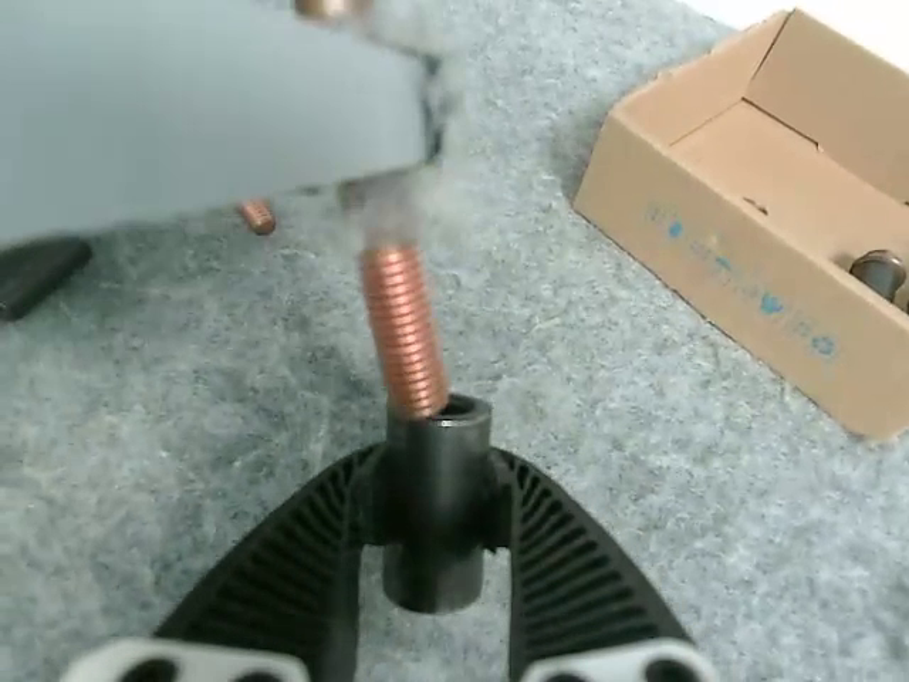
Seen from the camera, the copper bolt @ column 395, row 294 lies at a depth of 106 mm.
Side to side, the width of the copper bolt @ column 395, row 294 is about 11 mm.
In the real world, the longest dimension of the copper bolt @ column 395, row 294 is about 28 mm.
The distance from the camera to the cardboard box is 320 mm.
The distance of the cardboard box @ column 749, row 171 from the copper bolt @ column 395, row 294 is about 273 mm.
